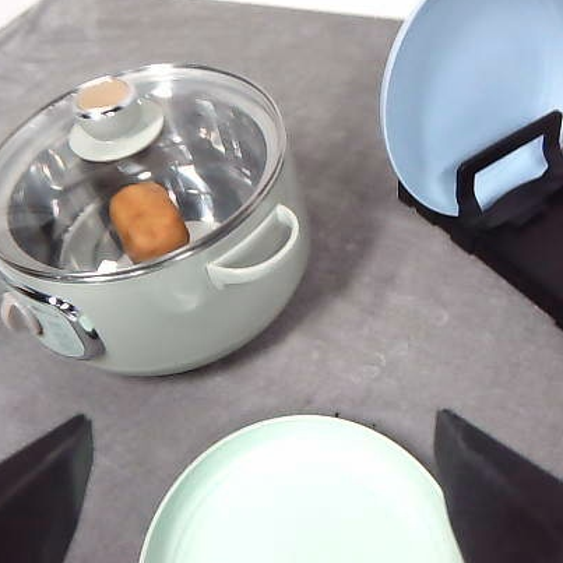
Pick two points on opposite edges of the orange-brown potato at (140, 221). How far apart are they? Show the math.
Real size ≈ 4.9 cm
Opposite edges: (118, 232), (175, 206)
Size in the image = √((175 - 118)² + (232 - 206)²) = 63 px
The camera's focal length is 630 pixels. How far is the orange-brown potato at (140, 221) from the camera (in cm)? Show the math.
Depth = focal length × real size / size in the image = 630 × 4.9 / 63 = 49.0 cm
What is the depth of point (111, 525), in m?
0.439
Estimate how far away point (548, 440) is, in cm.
42.3
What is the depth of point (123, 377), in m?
0.517
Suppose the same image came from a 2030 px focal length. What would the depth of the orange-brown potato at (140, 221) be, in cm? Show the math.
Depth = focal length × real size / size in the image = 2030 × 4.9 / 63 = 157.9 cm
